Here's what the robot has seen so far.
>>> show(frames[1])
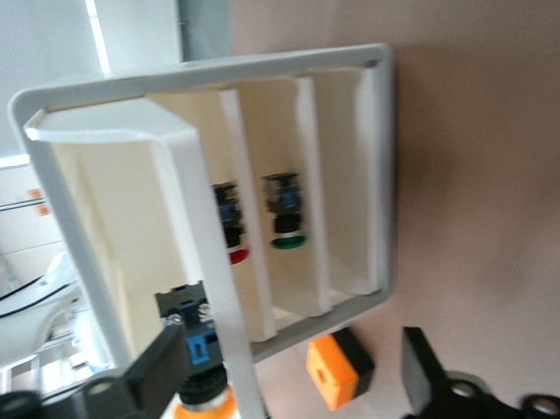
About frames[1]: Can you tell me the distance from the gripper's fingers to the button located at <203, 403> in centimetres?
8.7
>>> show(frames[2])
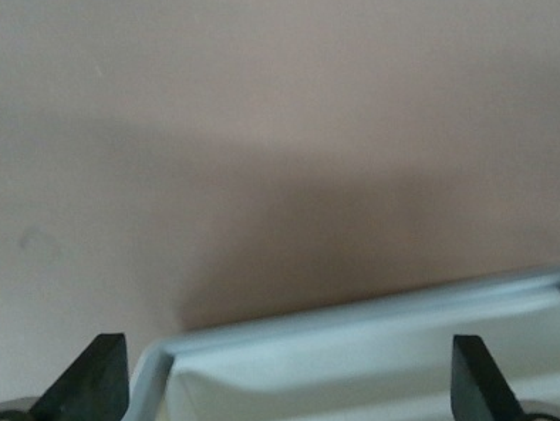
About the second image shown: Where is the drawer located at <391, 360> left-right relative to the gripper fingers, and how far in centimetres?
right 5.3
